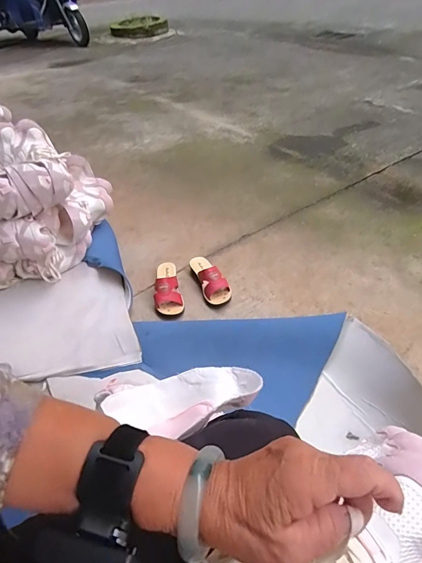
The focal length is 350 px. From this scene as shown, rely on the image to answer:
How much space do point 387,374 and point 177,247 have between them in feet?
2.652

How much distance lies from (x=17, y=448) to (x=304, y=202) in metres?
1.449

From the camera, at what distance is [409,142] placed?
190.3 cm

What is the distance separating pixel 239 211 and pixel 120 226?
19.21 inches

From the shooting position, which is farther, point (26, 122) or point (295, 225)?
point (295, 225)

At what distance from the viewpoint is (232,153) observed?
1894 millimetres

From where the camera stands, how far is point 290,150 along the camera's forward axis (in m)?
1.907

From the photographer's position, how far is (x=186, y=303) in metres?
1.109

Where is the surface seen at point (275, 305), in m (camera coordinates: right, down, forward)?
(0.199, 0.073, 1.089)

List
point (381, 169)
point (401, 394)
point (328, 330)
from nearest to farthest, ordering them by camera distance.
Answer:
point (401, 394) → point (328, 330) → point (381, 169)

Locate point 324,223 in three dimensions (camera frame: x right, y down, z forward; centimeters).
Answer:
(44.6, -22.7, 138.2)

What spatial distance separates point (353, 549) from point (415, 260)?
1169 mm

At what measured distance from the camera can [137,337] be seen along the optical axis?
98.6 centimetres

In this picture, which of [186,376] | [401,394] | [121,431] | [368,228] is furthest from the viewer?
[368,228]

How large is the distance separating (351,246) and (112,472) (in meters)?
1.227

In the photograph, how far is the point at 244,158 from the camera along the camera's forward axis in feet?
6.050

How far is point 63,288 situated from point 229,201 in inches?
29.69

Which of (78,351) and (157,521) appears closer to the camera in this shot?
(157,521)

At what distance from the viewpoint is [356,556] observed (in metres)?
0.247

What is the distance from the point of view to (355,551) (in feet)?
0.815

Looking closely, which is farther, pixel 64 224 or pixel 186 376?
pixel 64 224

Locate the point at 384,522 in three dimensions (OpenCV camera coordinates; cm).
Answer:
(12.8, 17.8, 26.0)

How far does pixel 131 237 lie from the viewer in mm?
1366
